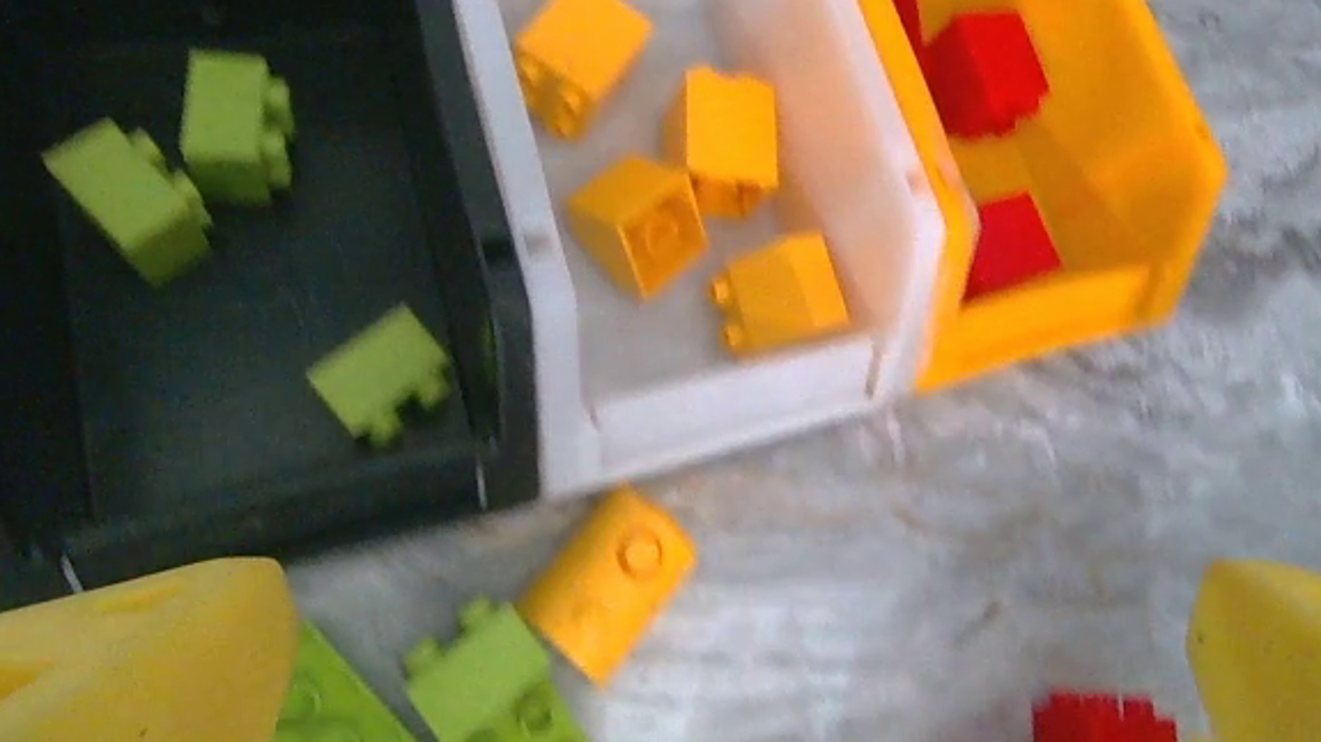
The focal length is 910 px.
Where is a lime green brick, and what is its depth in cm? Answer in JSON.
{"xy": [148, 207], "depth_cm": 23.4}
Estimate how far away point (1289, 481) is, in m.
0.37
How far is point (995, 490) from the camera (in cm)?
32.6
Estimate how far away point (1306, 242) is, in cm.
42.6
